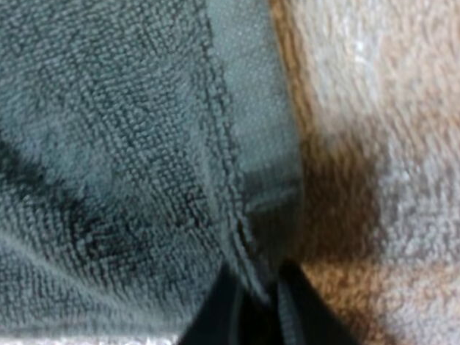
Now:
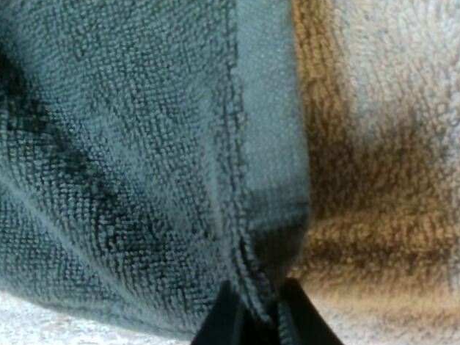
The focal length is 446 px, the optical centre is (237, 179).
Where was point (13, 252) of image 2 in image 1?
out of view
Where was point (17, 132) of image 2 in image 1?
out of view
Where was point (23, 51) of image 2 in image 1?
out of view
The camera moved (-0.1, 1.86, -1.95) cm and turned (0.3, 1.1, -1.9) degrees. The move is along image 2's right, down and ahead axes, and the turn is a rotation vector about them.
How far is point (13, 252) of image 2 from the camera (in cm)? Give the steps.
In image 1: out of view, so can't triangulate
Estimated depth ≈ 15.5 cm
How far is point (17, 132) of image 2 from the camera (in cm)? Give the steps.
In image 1: out of view, so can't triangulate
Estimated depth ≈ 14.2 cm
